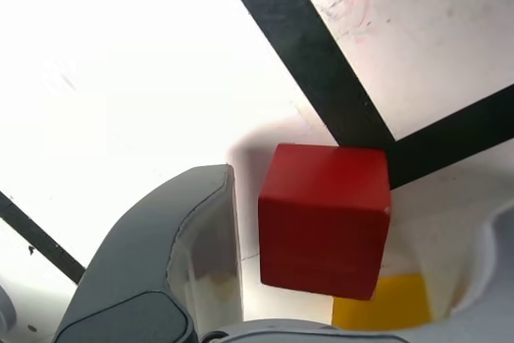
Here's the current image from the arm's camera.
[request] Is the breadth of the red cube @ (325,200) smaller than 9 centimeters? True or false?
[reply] true
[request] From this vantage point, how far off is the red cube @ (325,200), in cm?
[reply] I'd estimate 11.8 centimeters.
